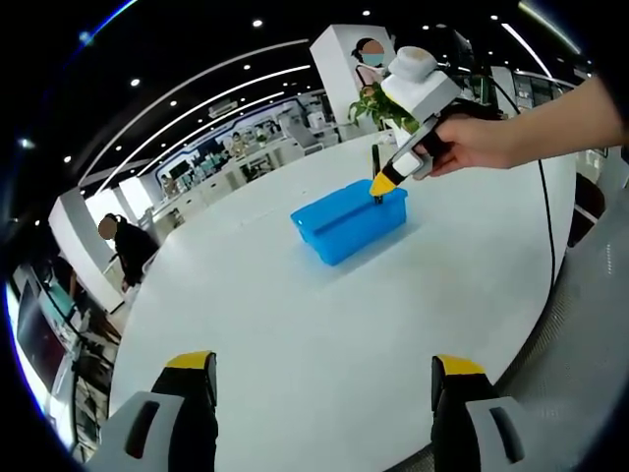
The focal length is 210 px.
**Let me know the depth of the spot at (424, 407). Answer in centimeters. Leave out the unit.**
12.7

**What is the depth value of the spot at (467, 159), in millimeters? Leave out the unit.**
190

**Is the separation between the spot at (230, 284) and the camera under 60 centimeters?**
yes

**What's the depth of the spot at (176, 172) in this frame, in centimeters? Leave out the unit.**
343.1

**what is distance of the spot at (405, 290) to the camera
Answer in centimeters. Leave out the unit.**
23.1

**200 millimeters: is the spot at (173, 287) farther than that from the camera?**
yes

